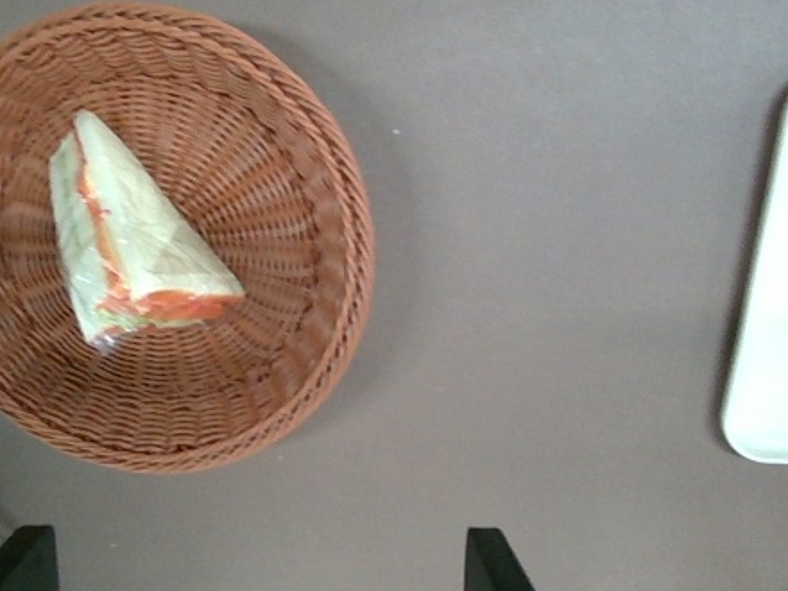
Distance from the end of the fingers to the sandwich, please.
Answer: 25.7 centimetres.
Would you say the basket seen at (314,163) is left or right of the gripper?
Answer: Right.
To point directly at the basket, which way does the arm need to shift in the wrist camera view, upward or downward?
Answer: Up.
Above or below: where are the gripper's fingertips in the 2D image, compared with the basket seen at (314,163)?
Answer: Below.
